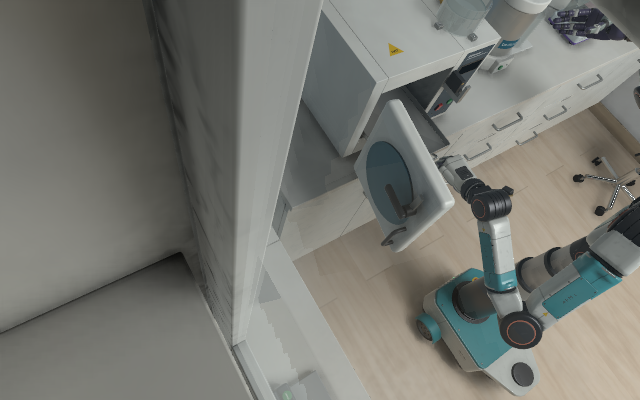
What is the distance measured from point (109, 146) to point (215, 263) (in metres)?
0.124

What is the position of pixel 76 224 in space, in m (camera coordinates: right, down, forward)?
(-0.098, 0.010, 0.166)

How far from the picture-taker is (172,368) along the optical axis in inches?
8.67

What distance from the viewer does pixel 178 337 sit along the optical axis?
0.227 meters

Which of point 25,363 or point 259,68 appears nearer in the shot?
point 259,68

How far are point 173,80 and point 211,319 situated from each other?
14.9 cm

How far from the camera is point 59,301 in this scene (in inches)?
8.63

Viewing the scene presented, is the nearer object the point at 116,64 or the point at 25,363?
the point at 116,64

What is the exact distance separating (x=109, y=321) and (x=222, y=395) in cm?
7.3

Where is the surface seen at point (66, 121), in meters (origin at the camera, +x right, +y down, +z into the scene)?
(-0.073, -0.023, 0.119)

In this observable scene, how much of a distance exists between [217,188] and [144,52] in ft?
0.159

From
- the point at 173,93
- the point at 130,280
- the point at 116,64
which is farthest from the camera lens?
the point at 130,280

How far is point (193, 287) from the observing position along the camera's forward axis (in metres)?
0.240

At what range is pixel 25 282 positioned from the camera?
184 millimetres

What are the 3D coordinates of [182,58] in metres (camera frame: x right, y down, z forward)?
(-0.037, -0.038, 0.109)

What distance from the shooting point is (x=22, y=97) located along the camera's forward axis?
0.105 metres

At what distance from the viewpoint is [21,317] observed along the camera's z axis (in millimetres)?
211

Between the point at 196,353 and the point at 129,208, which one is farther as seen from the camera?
the point at 196,353

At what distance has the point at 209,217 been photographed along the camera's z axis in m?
0.189

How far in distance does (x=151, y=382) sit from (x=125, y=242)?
0.250 ft

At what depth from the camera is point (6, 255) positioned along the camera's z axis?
0.520 feet

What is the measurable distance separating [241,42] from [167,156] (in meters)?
0.099

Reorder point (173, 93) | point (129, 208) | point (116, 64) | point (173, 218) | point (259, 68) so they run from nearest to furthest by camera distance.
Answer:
point (259, 68), point (116, 64), point (173, 93), point (129, 208), point (173, 218)
